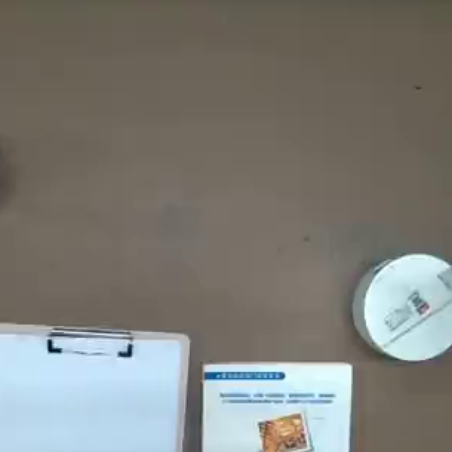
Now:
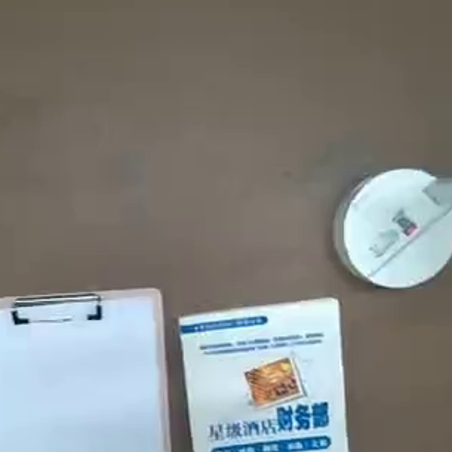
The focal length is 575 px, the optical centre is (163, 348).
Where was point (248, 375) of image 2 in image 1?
[261, 426]
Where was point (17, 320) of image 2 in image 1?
[51, 349]
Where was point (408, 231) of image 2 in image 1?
[421, 311]
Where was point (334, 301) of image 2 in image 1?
[348, 366]
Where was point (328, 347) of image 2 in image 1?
[338, 408]
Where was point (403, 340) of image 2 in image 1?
[406, 409]
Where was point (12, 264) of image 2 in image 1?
[54, 296]
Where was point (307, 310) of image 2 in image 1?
[323, 371]
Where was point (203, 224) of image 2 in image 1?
[236, 281]
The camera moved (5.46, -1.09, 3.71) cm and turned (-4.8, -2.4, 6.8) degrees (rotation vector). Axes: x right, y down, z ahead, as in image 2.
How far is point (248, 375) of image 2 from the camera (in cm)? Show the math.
In image 1: (261, 426)
Lens distortion: small
With the camera's turn undone = (261, 426) rotated by (4.8, 2.4, -6.8) degrees = (291, 364)
Parallax in x = 291 - 248 = 43 px
Pixels from centre = 291 - 163 = 128 px
Depth = (focal length * move right - pixels from centre * move ahead) / parallax = (575 * 5.46 - 128 * 3.71) / 43 = (3139.5 - 474.88) / 43 = 2664.62 / 43 = 62.0 cm
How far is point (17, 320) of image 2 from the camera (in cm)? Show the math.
In image 1: (51, 349)
Lens distortion: small
With the camera's turn undone = (51, 349) rotated by (4.8, 2.4, -6.8) degrees = (74, 313)
Parallax in x = 74 - 17 = 57 px
Pixels from centre = 74 - 163 = -89 px
Depth = (focal length * move right - pixels from centre * move ahead) / parallax = (575 * 5.46 - (-89) * 3.71) / 57 = (3139.5 - (-330.19)) / 57 = 3469.69 / 57 = 60.9 cm
